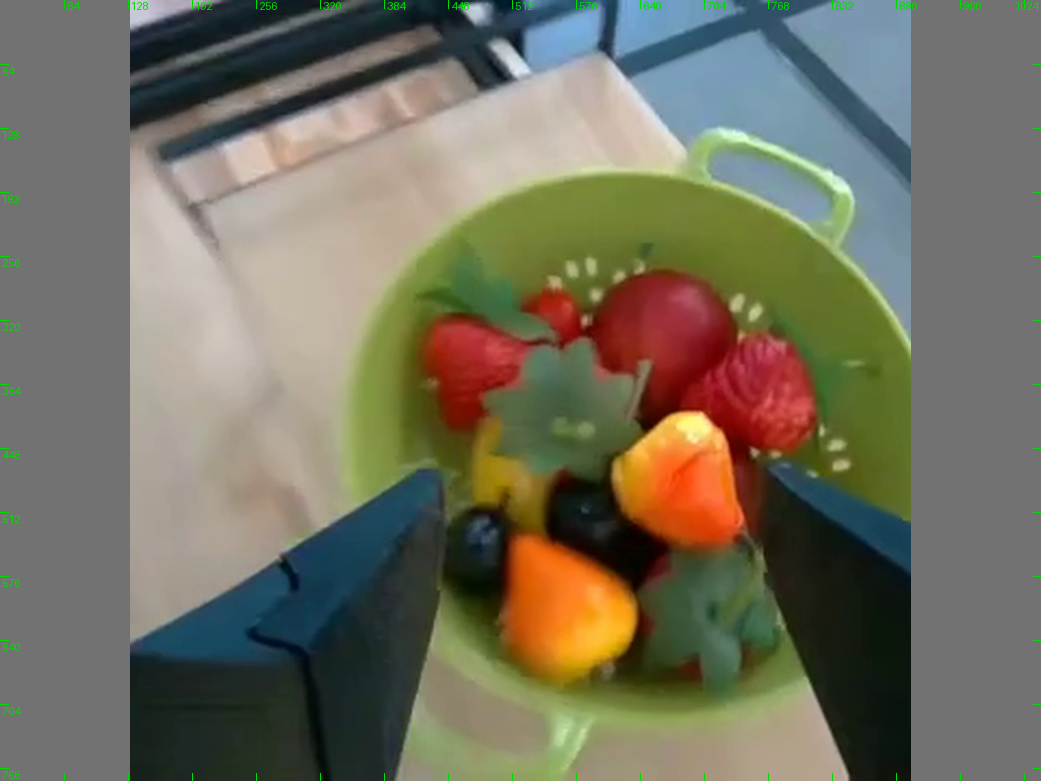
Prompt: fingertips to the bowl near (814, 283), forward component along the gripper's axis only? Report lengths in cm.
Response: 10.6

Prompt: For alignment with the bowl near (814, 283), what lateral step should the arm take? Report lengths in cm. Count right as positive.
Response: 6.5

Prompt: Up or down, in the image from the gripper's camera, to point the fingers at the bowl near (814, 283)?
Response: up

